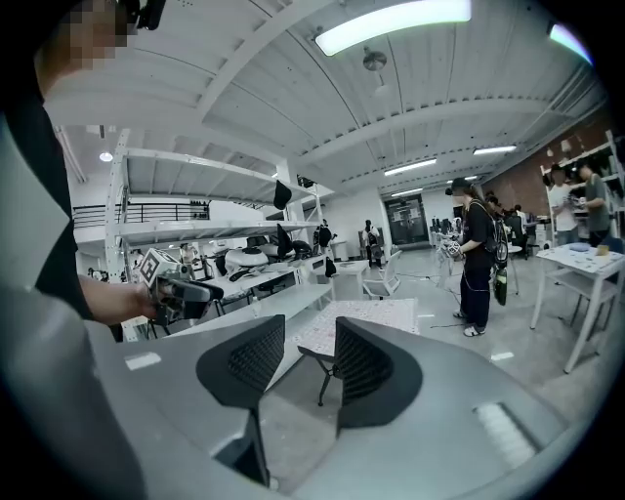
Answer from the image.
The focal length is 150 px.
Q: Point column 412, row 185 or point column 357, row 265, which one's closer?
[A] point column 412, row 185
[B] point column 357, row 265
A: B
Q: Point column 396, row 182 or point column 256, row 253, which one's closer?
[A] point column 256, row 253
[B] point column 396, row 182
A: A
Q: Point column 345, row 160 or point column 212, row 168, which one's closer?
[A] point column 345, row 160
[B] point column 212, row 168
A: B
